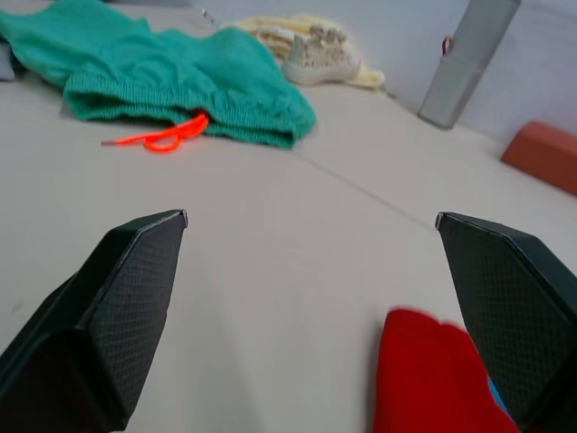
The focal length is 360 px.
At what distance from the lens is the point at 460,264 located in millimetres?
90

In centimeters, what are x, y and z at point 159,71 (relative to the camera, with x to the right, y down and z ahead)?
(-13.5, -15.1, 37.2)

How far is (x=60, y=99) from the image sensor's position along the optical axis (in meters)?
0.352

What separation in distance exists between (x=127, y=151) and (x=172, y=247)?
0.806ft

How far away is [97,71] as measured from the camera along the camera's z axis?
0.337m

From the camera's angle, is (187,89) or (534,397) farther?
(187,89)

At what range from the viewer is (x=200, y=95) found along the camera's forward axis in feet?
1.252

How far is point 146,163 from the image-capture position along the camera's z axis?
0.298 m

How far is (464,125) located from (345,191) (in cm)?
43.3

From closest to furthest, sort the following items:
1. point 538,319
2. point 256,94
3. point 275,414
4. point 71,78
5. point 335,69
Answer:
point 538,319 → point 275,414 → point 71,78 → point 256,94 → point 335,69

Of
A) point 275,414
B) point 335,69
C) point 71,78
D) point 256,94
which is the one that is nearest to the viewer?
point 275,414

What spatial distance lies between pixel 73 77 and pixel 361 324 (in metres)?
0.317

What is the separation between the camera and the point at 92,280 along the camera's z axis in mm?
62

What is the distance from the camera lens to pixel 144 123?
1.154 feet

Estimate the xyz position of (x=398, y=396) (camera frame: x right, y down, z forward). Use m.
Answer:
(0.052, 0.085, 0.171)

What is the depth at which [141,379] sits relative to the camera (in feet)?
0.236

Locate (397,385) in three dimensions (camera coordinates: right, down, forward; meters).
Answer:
(0.053, 0.082, 0.176)

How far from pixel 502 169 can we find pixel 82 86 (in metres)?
0.539

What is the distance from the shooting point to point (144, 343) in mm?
73

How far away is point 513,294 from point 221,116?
1.119ft

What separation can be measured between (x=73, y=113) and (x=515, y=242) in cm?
37.7

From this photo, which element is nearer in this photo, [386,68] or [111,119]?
[111,119]

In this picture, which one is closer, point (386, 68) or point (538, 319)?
point (538, 319)
